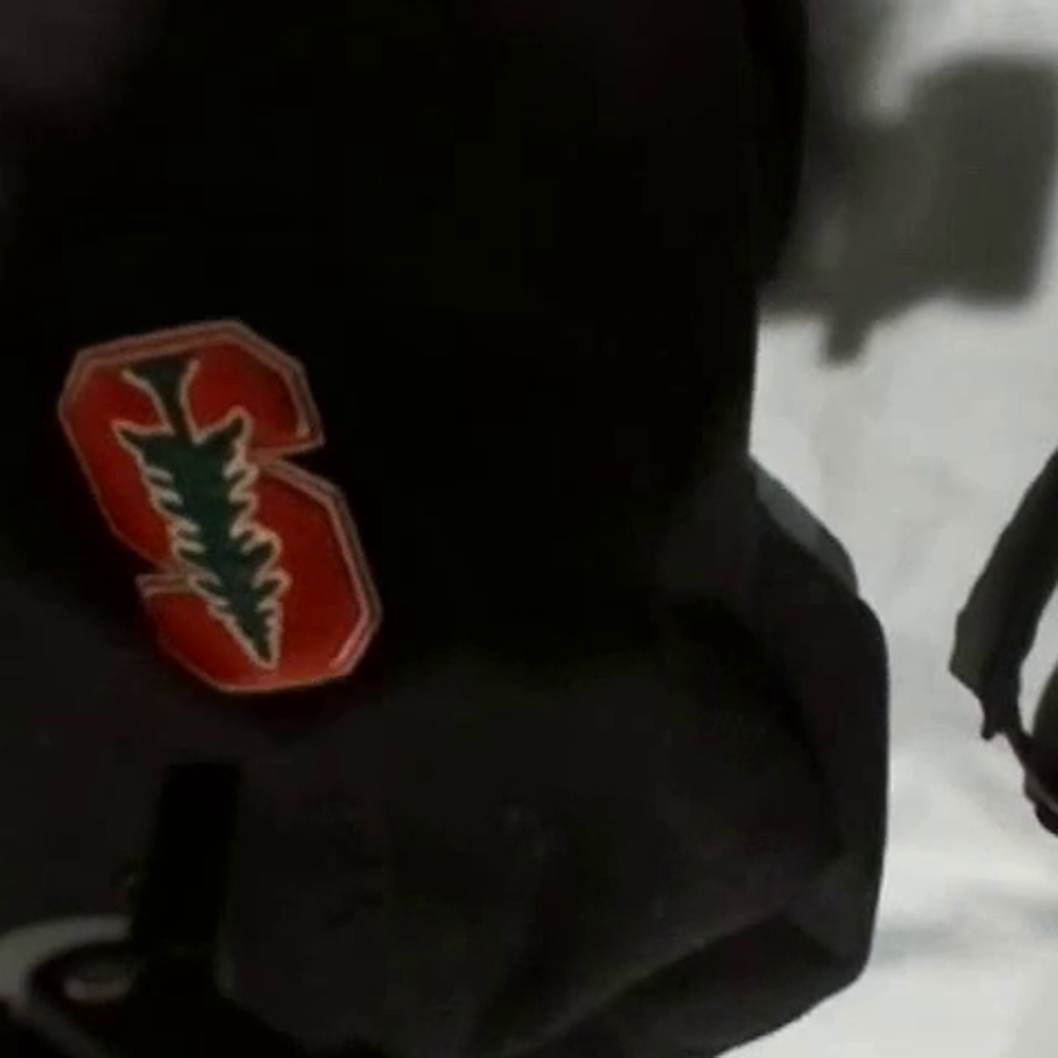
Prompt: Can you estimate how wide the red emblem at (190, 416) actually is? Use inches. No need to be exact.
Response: That'd be about 1 in.

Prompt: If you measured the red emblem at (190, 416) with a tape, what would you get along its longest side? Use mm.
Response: around 50 mm

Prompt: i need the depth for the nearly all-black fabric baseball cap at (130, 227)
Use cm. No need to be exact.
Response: 21 cm from the camera.

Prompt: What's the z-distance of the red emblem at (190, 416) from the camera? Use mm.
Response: 213 mm, roughly.

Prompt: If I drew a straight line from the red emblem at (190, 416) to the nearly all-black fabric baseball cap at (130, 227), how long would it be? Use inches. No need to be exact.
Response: About 1 in.

